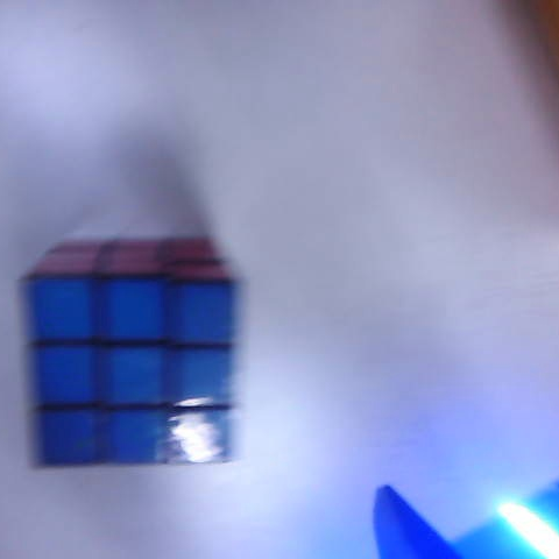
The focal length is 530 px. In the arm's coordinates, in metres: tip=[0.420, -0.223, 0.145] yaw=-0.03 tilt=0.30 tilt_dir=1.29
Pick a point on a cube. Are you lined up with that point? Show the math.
Cube: pixel (133, 355)
Where the gripper would land: (175, 370)
Offset right in the image ≈ -0.011 m
Offset up in the image ≈ 0.005 m
Image right, in the arm's axes = (cos(yaw), sin(yaw)) = (cos(-0.03), sin(-0.03)) = (1.000, -0.030)
Image up, in the arm's axes = (-sin(yaw), cos(yaw)) = (0.030, 1.000)
Move = offset right × image right + offset up × image up = -0.011 × (1.000, -0.030) + 0.005 × (0.030, 1.000) = (-0.011, 0.005) m
Goal = tip + move = (0.420, -0.223) + (-0.011, 0.005) = (0.409, -0.218) m
Distance to move = √((-0.011)² + 0.005²) = 0.012 m
Lined up (within 0.02 m)? 0.012 < 0.02, so yes
